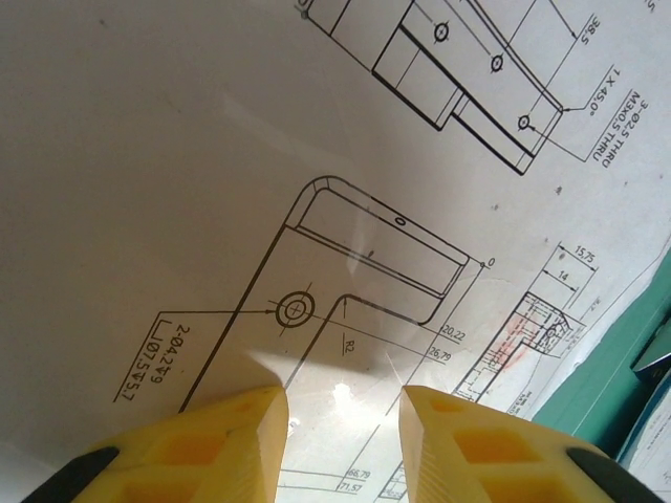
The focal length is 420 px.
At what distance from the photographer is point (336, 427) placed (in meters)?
0.096

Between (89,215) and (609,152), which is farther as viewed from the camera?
(609,152)

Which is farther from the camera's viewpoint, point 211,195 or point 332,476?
point 332,476

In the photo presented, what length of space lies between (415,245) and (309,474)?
6.2cm

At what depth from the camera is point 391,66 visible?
2.73 inches

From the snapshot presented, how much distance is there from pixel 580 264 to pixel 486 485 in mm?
73

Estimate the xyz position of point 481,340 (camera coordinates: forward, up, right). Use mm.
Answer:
(104, -22, 37)

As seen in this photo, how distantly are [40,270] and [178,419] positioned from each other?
34 mm

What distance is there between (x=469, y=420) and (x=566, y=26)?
7.8cm

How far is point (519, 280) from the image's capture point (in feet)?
0.333

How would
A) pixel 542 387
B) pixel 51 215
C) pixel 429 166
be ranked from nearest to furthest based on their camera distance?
pixel 51 215
pixel 429 166
pixel 542 387

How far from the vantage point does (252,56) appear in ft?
0.198

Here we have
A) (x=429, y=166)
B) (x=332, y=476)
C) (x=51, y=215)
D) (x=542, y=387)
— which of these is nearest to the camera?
(x=51, y=215)

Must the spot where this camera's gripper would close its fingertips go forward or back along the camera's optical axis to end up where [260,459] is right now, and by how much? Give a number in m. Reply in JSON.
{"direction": "back", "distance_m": 0.023}

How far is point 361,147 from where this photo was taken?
0.072m

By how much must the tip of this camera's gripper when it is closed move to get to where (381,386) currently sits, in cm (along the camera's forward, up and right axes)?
(0.3, 0.3, 1.0)

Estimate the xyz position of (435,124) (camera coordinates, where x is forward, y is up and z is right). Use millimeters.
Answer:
(77, 24, 19)

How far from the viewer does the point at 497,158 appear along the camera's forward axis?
3.36 inches

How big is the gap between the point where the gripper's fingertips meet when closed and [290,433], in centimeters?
1.2

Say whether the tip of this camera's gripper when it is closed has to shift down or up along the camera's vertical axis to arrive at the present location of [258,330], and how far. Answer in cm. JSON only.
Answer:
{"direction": "up", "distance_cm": 2.0}

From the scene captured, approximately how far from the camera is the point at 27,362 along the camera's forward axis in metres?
0.065

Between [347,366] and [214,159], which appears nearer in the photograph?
[214,159]

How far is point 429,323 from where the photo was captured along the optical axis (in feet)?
0.312

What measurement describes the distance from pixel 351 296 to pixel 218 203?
3.3cm

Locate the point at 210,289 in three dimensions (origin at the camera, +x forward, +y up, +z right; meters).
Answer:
(0.071, -0.006, -0.021)

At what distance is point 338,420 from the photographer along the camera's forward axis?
0.313ft

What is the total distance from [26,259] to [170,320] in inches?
0.90
